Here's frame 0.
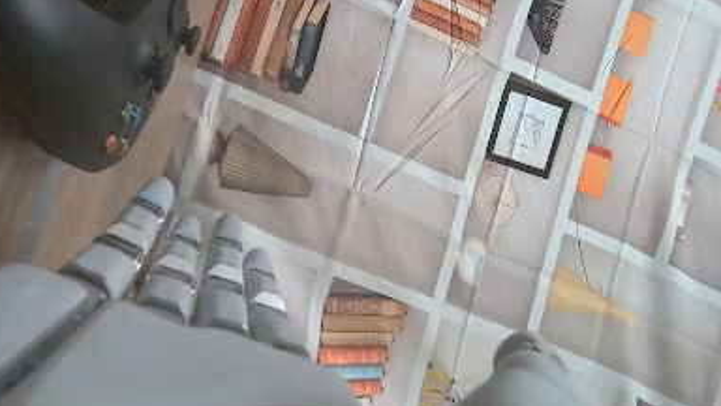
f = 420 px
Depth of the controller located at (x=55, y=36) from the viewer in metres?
0.121m.
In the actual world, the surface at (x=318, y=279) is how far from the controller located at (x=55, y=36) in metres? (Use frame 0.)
0.437m.
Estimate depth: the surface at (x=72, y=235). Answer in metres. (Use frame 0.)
0.251m.
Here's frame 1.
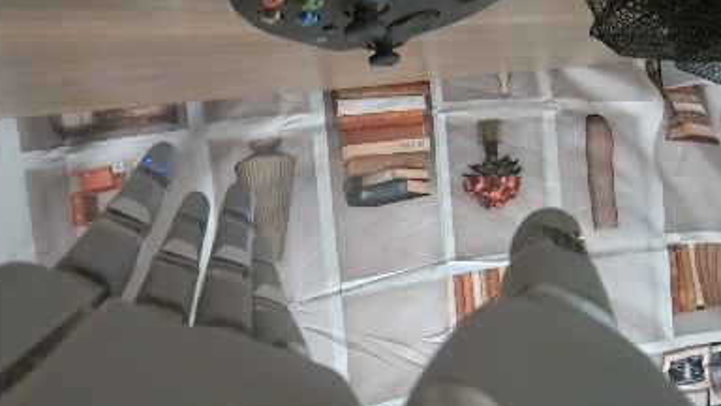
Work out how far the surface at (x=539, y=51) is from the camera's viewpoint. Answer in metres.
0.553m.
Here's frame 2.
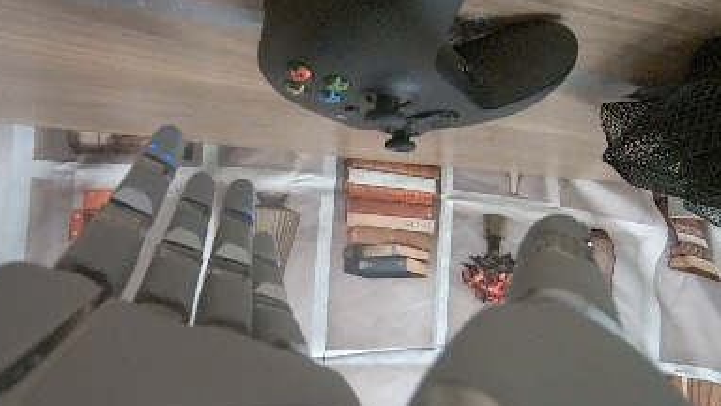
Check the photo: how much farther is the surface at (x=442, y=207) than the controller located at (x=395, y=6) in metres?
0.467m.
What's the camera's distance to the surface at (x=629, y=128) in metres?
0.298m.
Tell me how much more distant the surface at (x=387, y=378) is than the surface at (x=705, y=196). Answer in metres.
0.269m.
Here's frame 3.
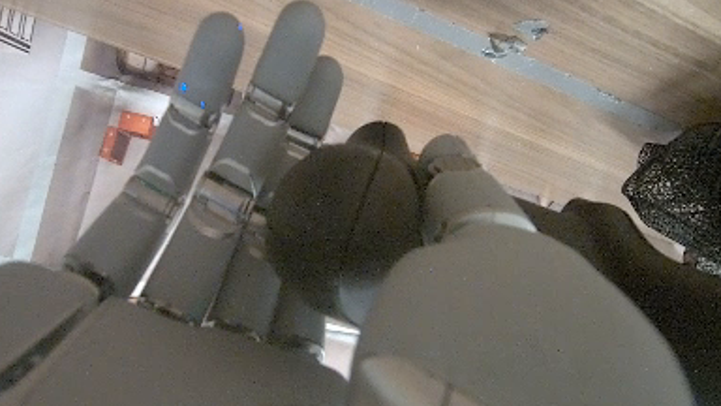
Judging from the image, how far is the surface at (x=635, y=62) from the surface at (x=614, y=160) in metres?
0.185m.
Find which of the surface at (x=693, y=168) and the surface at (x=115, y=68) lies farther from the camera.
The surface at (x=115, y=68).
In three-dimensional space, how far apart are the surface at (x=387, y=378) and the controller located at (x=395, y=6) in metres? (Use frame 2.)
0.489m.
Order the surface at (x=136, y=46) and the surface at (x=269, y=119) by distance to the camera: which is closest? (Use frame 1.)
The surface at (x=136, y=46).
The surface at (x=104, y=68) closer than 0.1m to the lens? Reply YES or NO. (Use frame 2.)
NO.
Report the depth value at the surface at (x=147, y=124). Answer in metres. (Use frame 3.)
0.432m.
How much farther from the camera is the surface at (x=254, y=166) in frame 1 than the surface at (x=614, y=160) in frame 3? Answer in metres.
0.071m.
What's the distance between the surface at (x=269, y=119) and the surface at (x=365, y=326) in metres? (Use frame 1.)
0.271m.
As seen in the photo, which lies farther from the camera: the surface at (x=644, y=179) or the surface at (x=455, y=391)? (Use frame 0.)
The surface at (x=644, y=179).
